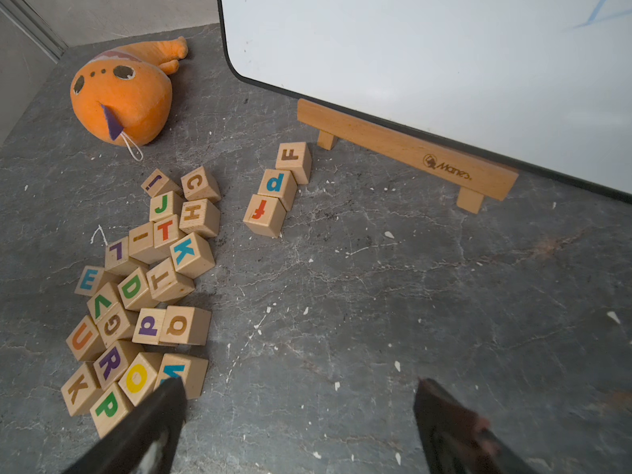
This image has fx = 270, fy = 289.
farther item, point 437,422 vs point 372,65 ... point 372,65
estimated depth of point 123,325 (m) ... 0.249
Euclidean point 70,210–point 170,326 (m) ... 0.277
